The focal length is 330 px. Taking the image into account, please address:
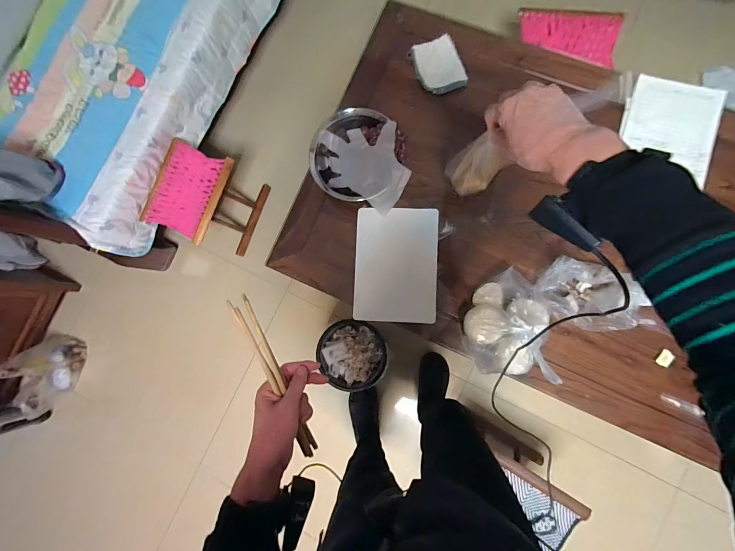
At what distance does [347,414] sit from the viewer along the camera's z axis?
132.2cm

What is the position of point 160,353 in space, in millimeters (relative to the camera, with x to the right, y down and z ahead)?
(-1184, 450, 1910)

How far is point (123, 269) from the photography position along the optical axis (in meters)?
1.61

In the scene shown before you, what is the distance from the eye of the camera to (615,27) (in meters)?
1.07

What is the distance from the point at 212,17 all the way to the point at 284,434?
4.331 ft

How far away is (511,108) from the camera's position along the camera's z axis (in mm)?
361

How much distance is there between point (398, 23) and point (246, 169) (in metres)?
0.97

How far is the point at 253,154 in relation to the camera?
159.4cm

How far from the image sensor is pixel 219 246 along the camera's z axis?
1.53m

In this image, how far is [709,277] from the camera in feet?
0.76

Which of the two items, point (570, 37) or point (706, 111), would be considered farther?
point (570, 37)

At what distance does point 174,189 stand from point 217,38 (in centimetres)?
53.9

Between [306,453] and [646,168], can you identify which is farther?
[306,453]

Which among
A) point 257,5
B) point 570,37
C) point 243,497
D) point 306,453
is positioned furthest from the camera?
point 257,5

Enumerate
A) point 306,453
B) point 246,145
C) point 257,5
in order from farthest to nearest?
point 246,145, point 257,5, point 306,453

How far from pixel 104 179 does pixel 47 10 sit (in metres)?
0.63

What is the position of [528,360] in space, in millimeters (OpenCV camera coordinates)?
(342, 182, 711)

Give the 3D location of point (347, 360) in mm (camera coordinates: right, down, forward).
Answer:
(-69, 289, 1136)

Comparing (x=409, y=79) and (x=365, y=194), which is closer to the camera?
(x=365, y=194)

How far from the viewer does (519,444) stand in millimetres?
1248

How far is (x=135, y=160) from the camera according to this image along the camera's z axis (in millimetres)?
1103

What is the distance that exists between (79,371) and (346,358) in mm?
1348

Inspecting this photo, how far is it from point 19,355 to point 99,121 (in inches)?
41.62
